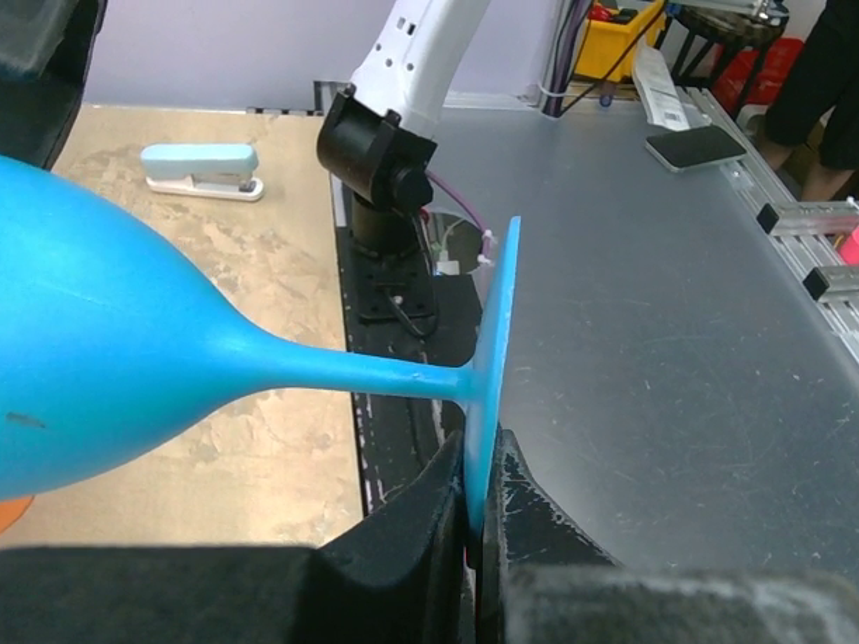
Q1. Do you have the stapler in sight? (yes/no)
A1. Yes.

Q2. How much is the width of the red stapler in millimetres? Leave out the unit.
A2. Not visible.

